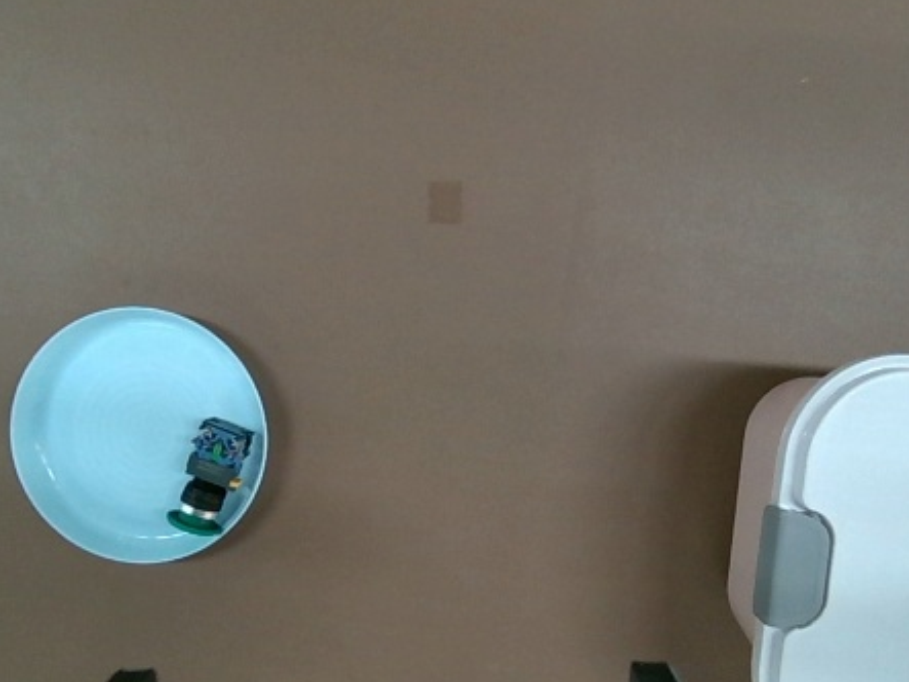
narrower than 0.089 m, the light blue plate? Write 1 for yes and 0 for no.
0
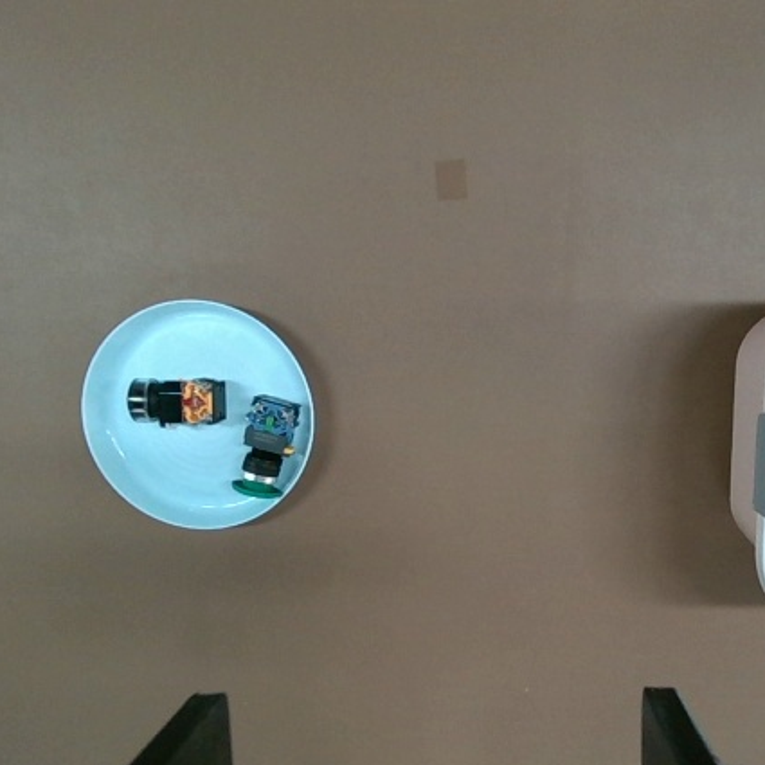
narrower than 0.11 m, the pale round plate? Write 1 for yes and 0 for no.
0
